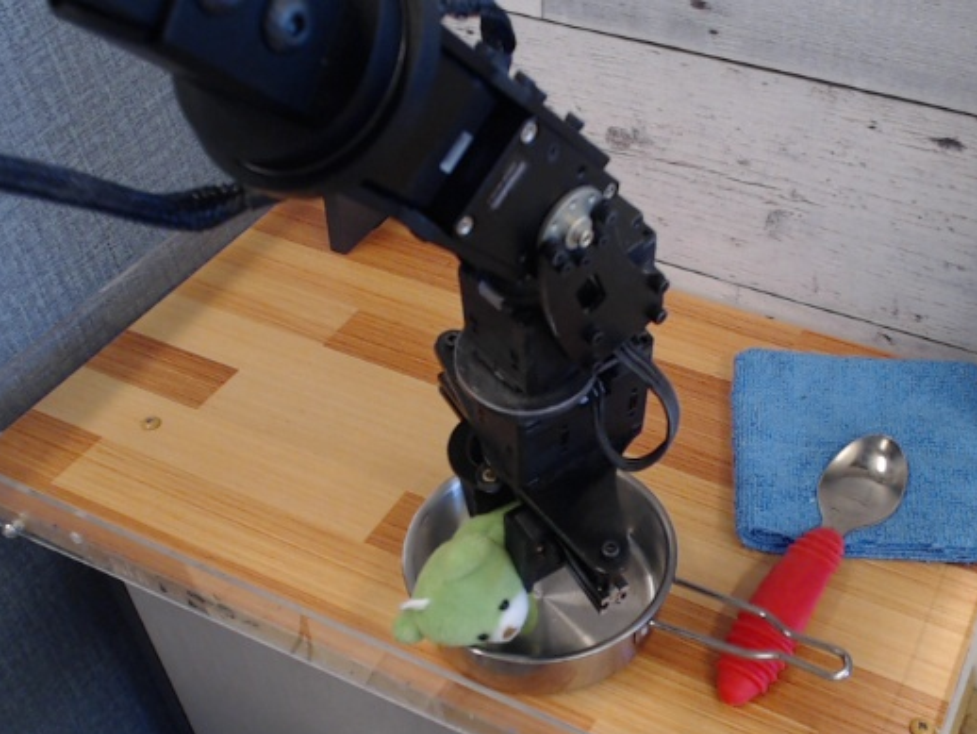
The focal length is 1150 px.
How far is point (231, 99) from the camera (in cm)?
17.5
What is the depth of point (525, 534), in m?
0.35
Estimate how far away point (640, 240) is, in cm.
29.1
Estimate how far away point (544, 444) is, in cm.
33.0
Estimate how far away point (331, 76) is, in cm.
17.5
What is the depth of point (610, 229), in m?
0.26
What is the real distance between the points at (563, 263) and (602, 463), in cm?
10.7
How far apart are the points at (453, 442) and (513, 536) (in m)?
0.04
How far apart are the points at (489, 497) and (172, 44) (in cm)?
25.4
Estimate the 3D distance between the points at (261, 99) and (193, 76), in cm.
1.0
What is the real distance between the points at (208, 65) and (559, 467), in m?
0.20
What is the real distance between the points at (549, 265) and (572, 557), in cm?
12.6
